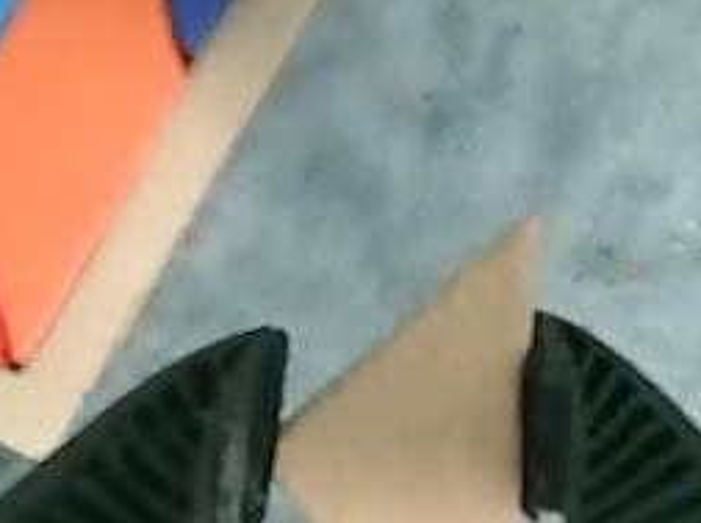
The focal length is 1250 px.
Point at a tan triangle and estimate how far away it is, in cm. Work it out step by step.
Pixel: (378, 446)
Edges: (277, 464), (520, 480)
Apparent span = √((520 − 277)² + (480 − 464)²) = 244 px
True span ≈ 2.4 cm
Distance = focal length × true span ÷ apparent span = 1250 × 2.4 ÷ 244 = 12.3 cm
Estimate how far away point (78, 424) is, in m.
0.18
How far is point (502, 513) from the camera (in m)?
0.12
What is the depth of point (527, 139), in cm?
18.6
